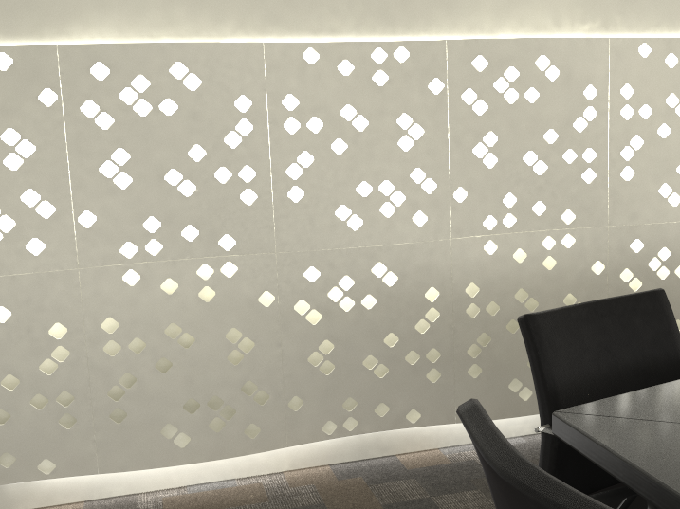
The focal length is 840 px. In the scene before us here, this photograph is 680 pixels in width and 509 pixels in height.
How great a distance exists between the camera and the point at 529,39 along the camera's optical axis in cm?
277

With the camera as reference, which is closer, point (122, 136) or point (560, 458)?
point (560, 458)

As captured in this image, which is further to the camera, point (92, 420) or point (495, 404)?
point (495, 404)

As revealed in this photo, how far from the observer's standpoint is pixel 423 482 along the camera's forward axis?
8.85ft

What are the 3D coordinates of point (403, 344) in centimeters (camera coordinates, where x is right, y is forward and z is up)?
(21, 283, -30)

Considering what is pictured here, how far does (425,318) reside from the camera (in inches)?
112

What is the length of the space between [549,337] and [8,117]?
5.47ft

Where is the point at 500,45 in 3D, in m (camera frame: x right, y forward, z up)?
(0.53, 2.75, 0.68)

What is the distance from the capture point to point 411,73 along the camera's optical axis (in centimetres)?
272

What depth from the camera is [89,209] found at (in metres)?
2.53

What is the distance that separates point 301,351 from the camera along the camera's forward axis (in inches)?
108

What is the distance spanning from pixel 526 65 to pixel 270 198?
96 cm

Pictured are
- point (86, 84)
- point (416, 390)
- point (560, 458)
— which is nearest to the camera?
point (560, 458)

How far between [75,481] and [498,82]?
1903 millimetres

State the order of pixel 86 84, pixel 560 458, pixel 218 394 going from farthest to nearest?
pixel 218 394
pixel 86 84
pixel 560 458

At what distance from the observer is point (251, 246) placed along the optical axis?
8.76ft

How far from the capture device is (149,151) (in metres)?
2.55

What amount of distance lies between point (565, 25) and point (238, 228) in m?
1.32

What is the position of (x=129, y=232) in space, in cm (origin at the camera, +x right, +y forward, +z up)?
(-64, 258, 7)

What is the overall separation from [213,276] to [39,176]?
589 mm

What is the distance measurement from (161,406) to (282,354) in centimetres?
41

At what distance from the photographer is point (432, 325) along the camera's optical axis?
9.34 ft

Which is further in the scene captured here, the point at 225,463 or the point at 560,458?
the point at 225,463
